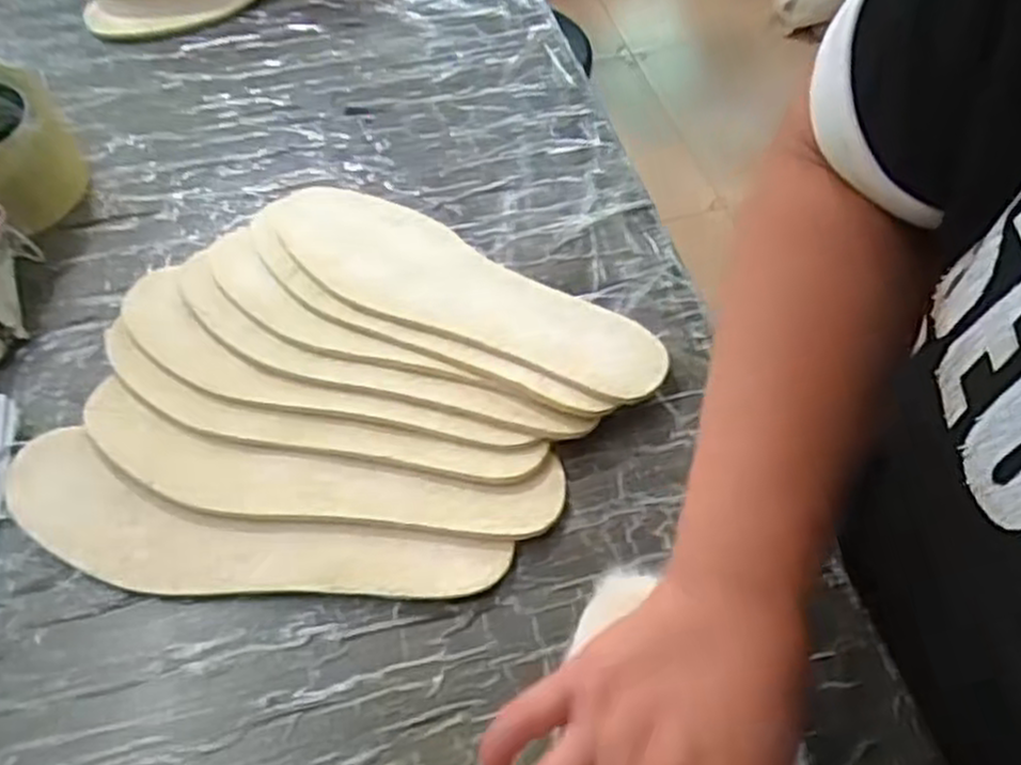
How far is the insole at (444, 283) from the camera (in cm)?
52.3
